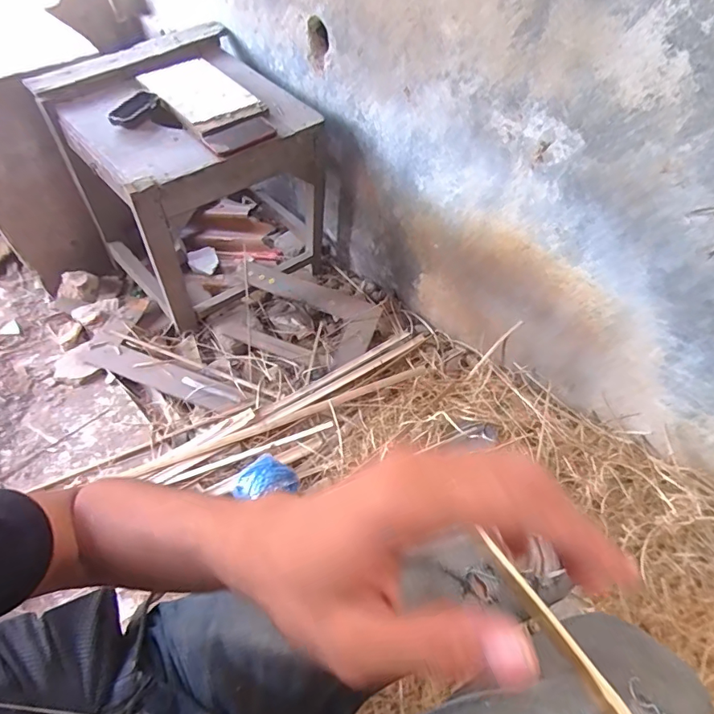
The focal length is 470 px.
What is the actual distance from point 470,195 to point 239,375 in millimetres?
635

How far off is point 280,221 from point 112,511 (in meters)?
1.232

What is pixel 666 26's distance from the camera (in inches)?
21.48

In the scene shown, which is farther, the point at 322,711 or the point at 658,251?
the point at 658,251

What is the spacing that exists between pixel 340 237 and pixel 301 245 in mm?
118

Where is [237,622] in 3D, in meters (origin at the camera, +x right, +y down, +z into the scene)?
(-0.109, 0.243, 0.434)

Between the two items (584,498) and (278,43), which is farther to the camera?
(278,43)

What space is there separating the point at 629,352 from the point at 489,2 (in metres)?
0.603

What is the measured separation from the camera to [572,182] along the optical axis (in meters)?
0.733

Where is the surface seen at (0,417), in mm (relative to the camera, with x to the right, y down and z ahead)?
(-773, 132, 1028)

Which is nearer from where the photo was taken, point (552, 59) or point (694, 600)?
point (552, 59)

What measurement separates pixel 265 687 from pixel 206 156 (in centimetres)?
83.5

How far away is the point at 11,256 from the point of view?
1275 mm

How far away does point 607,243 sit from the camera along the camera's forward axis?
0.756 m

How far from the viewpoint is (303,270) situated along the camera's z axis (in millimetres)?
1319

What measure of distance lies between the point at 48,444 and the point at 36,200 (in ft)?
1.947

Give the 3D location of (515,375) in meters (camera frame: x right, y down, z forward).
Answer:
(0.357, 0.041, 1.067)

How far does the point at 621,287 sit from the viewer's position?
0.777 metres

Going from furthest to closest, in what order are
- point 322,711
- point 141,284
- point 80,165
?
point 141,284, point 80,165, point 322,711

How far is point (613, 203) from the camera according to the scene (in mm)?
710

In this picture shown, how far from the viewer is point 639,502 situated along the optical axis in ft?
2.892

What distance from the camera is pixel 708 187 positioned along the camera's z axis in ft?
2.002

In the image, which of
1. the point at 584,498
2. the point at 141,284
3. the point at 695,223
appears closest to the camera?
the point at 695,223
